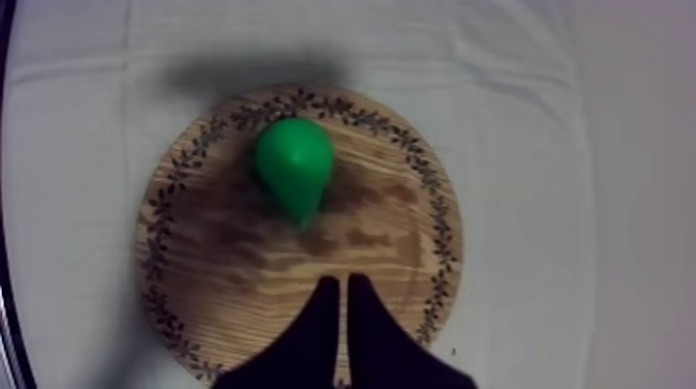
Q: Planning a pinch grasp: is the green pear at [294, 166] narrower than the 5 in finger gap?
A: yes
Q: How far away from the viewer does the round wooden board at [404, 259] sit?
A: 15.1 in
